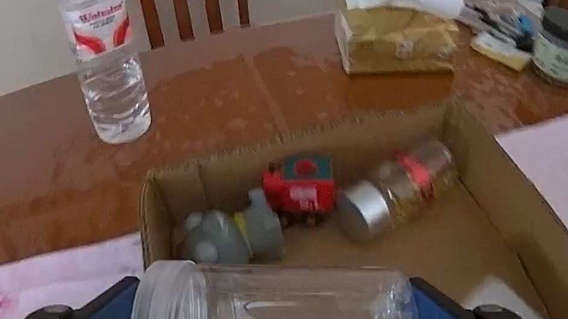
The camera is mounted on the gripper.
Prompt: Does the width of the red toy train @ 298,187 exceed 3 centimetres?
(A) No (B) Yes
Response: B

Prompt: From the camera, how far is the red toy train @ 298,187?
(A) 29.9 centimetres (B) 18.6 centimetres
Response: A

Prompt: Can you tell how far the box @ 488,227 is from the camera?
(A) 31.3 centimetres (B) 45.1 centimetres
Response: A

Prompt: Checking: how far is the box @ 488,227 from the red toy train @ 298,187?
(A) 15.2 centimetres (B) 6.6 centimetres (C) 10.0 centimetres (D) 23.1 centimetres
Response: A

